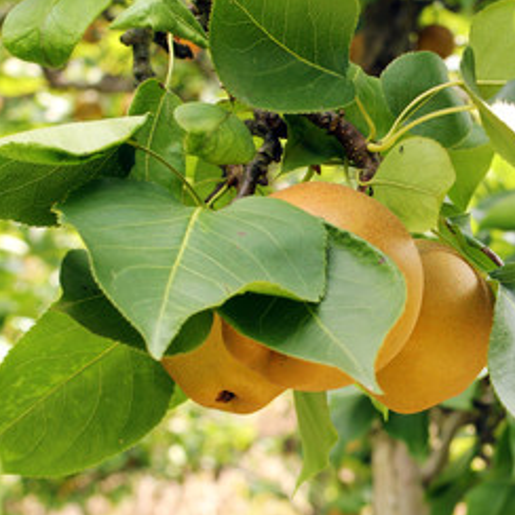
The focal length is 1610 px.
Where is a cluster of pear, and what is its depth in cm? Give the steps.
Location: (402, 355)
Edge pixels: (174, 376), (486, 283)
Size in the image = sqrt((486 - 174)^2 + (376 - 283)^2) = 326 px
Physical size: about 13.9 cm
Distance = focal length * physical size / size in the image = 1610 * 13.9 / 326 = 68.6 cm
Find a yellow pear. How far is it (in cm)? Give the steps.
Location: (374, 235)
Edge pixels: (298, 389), (376, 201)
Size in the image = sqrt((376 - 298)^2 + (389 - 201)^2) = 204 px
Physical size: about 8.3 cm
Distance = focal length * physical size / size in the image = 1610 * 8.3 / 204 = 65.5 cm
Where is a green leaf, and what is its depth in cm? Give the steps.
Location: (191, 254)
Edge pixels: (87, 245), (323, 260)
Size in the image = sqrt((323 - 87)^2 + (260 - 245)^2) = 236 px
Physical size: about 8.9 cm
Distance = focal length * physical size / size in the image = 1610 * 8.9 / 236 = 60.7 cm
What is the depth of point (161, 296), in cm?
58.2
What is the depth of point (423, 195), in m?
0.72
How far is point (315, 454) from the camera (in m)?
0.77
